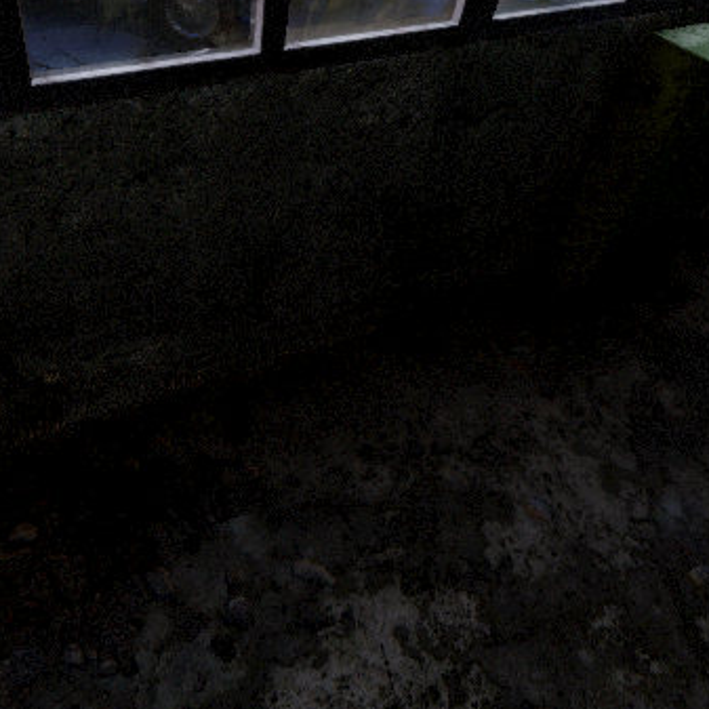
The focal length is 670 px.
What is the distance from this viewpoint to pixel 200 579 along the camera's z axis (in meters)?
4.21

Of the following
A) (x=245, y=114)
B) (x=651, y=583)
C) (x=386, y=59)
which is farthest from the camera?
(x=651, y=583)

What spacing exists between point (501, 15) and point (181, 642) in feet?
13.8

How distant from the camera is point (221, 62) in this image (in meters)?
3.25

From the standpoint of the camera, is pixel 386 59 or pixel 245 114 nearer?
pixel 245 114

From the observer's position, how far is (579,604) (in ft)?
15.2

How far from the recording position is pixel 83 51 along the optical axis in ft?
29.7

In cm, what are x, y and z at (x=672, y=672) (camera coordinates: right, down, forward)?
(188, 193, 446)

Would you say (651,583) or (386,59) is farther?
(651,583)

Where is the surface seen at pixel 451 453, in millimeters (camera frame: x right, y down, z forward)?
(684, 742, 5279)

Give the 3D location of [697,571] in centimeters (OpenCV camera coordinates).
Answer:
(225, 145, 495)

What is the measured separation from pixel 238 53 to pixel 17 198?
1.32 metres

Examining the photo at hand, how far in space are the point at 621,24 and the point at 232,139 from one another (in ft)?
9.54

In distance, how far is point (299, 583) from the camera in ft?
14.2

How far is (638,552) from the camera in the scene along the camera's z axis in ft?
16.4

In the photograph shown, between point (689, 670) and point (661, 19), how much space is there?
169 inches

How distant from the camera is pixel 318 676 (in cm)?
398

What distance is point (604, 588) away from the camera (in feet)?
15.6

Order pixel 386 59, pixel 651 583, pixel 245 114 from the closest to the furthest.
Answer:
pixel 245 114, pixel 386 59, pixel 651 583

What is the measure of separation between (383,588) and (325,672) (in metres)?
0.66

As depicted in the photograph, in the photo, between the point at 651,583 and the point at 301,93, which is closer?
the point at 301,93

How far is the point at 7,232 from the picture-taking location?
10.3 ft

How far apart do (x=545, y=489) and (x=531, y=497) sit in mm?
177
